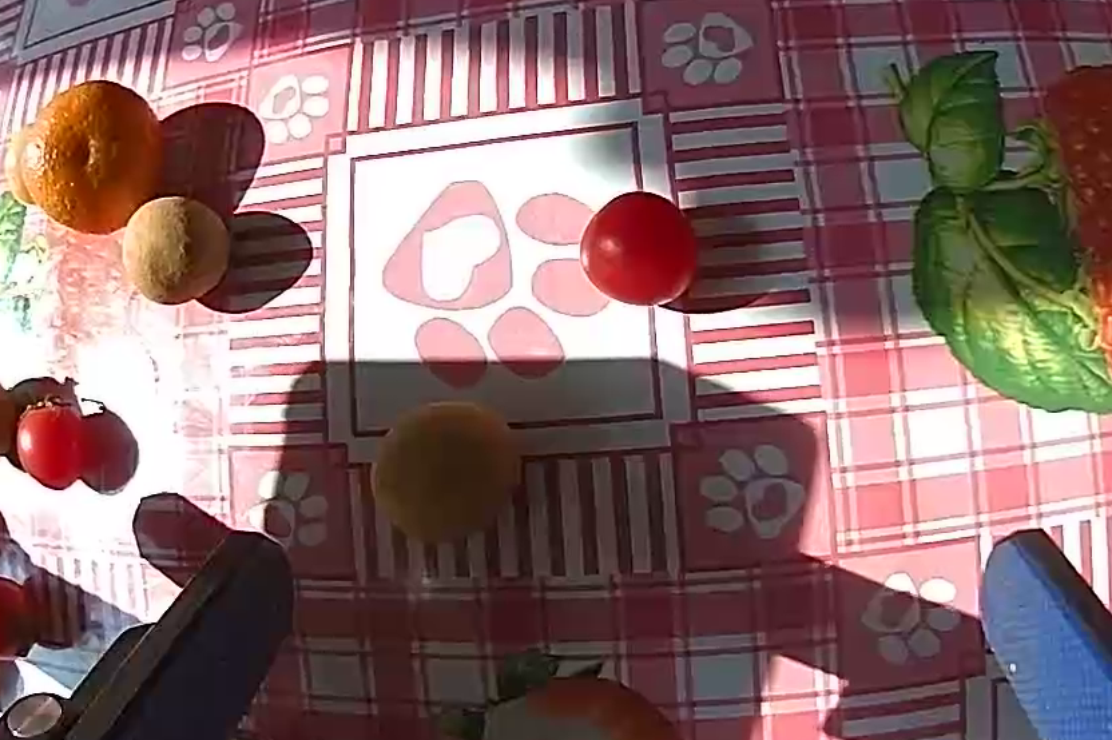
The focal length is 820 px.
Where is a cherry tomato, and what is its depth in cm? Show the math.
Position in the image: (635, 251)
Edge pixels: (580, 247), (695, 247)
Apparent size = 695 - 580 = 115 px
Actual size ≈ 2.1 cm
Distance = focal length · actual size / apparent size = 820 · 2.1 / 115 = 15.0 cm
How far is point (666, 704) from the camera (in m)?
0.148
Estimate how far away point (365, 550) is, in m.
0.160
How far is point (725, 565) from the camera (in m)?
0.152
